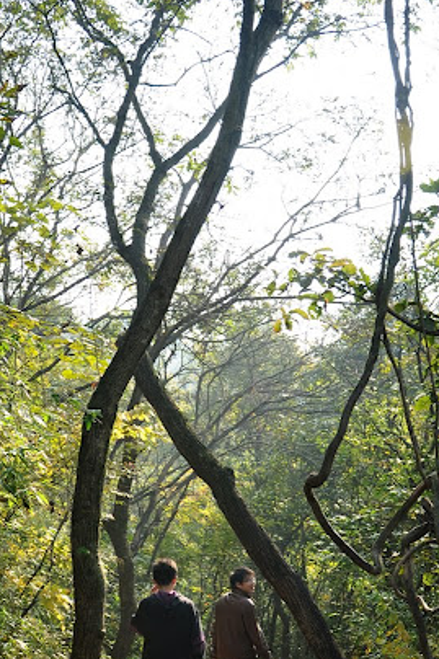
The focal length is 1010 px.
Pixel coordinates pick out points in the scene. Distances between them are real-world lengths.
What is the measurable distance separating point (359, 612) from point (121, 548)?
6.53 m

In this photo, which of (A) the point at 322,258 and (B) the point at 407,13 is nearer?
(B) the point at 407,13

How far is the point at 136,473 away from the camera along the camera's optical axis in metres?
18.4

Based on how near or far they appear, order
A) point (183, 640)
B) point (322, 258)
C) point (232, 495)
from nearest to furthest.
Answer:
1. point (322, 258)
2. point (183, 640)
3. point (232, 495)

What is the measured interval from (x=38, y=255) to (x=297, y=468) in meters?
18.2

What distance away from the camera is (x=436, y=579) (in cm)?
914

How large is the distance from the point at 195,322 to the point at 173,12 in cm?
632

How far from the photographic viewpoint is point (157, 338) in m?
16.6

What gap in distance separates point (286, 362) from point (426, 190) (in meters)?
24.6

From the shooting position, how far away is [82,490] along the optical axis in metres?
6.92

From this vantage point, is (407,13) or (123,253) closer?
(407,13)

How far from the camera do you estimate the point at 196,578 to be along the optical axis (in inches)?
1067

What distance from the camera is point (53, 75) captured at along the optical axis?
56.1 ft

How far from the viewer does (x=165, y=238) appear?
19.3m

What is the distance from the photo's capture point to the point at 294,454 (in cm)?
2390

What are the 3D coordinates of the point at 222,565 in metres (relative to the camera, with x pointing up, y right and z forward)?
(-5.51, 0.08, 23.38)

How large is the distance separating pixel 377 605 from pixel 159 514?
542 inches

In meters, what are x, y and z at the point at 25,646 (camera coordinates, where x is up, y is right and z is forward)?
(-3.26, -1.99, 10.19)

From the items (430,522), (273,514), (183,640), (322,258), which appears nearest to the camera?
(430,522)

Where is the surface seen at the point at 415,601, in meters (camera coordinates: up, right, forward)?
(-1.01, 0.73, 3.73)

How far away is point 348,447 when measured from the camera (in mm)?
14827

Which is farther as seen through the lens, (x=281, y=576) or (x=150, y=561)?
(x=150, y=561)

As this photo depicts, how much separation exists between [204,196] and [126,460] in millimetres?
9746
